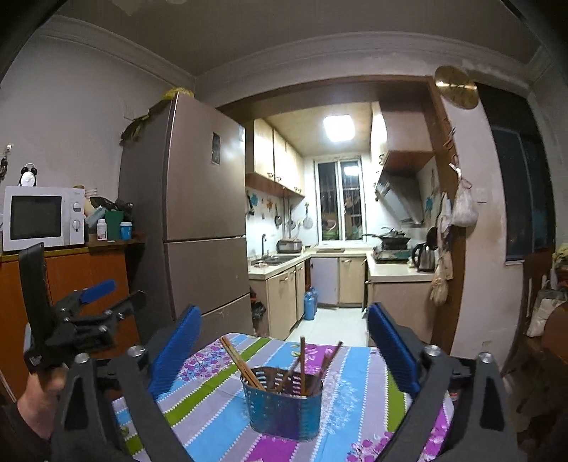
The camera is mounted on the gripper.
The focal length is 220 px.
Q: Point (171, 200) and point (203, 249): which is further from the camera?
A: point (203, 249)
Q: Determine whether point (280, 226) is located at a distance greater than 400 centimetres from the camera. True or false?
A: false
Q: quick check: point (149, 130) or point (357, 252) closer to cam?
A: point (149, 130)
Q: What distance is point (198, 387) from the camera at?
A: about 45.8 centimetres
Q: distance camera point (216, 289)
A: about 102.5 centimetres
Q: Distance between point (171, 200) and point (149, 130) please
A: about 47.7 centimetres
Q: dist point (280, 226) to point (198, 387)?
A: about 302.4 centimetres
